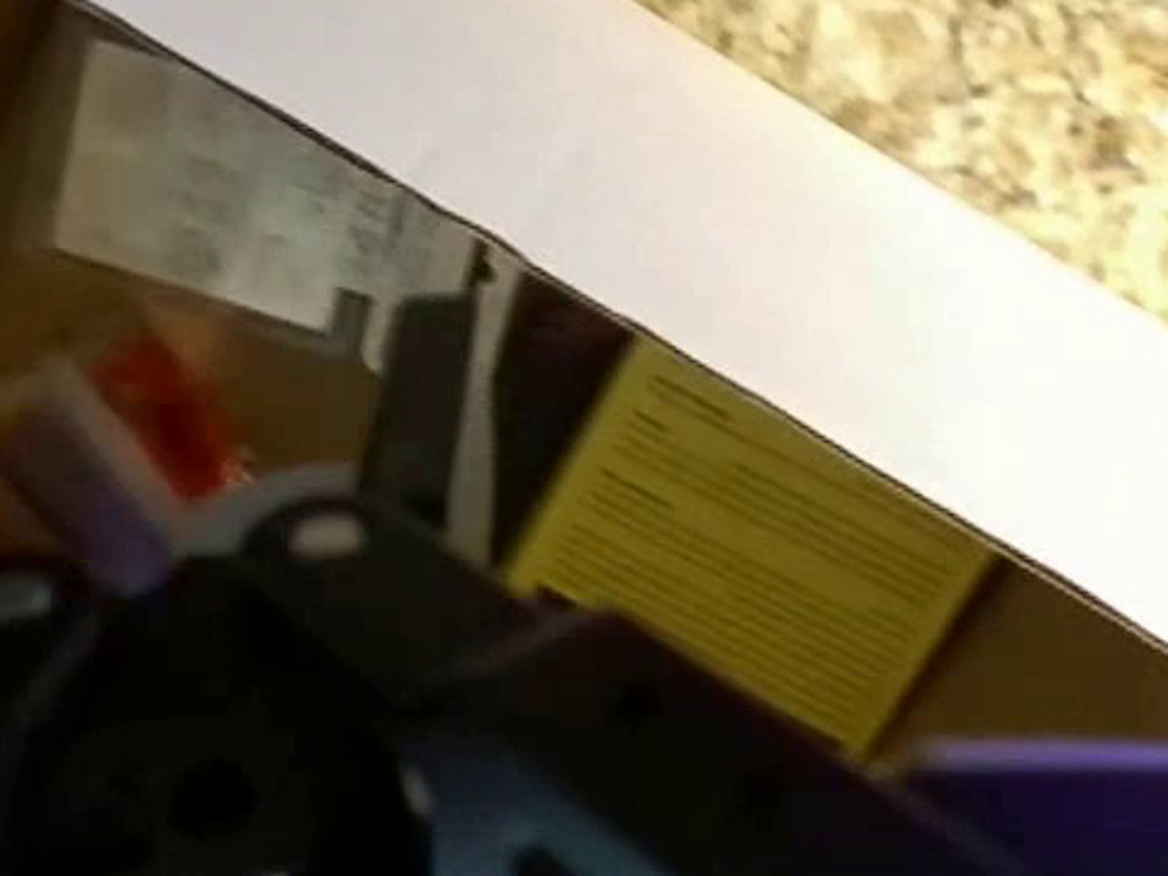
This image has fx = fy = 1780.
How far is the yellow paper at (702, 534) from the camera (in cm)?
60.3
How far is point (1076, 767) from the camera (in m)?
0.099
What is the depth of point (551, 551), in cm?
61.4
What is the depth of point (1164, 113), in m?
0.587
